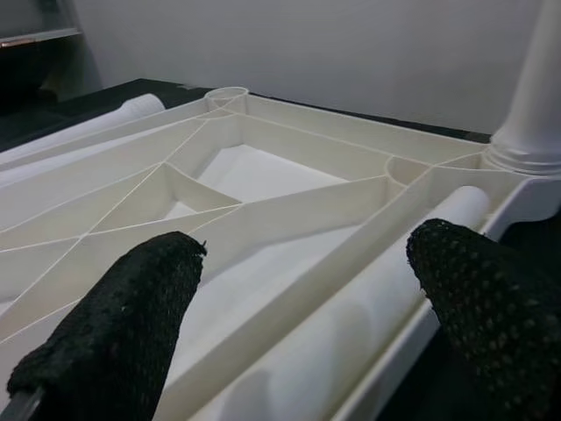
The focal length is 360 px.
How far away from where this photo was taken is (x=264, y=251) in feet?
0.752

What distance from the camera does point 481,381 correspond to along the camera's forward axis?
2.76 inches

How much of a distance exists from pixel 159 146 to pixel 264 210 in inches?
6.94

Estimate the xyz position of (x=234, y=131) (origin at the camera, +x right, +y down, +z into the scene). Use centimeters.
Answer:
(-5.1, -8.4, 38.6)

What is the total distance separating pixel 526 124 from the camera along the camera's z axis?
8.83 inches

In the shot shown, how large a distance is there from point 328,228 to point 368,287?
0.094 meters

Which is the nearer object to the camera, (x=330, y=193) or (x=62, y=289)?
(x=62, y=289)

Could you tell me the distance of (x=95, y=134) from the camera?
354mm

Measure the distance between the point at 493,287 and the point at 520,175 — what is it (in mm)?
185

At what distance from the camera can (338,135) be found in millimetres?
335

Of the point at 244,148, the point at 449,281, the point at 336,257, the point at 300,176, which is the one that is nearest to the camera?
the point at 449,281

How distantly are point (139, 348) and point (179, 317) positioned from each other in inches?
0.77

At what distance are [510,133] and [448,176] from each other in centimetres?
5.0

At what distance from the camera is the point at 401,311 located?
146 mm

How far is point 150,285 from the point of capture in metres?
0.069

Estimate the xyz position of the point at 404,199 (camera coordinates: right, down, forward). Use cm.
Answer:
(7.7, -0.6, 22.3)

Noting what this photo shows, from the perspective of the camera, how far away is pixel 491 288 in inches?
2.71

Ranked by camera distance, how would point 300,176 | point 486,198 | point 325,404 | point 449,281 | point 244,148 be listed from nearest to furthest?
1. point 449,281
2. point 325,404
3. point 486,198
4. point 300,176
5. point 244,148

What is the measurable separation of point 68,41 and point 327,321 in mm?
927

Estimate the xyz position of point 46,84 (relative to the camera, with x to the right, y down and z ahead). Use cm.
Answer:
(-55.2, -29.0, 83.1)

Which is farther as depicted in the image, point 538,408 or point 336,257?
point 336,257

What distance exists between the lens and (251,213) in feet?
0.733

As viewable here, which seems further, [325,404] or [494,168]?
[494,168]
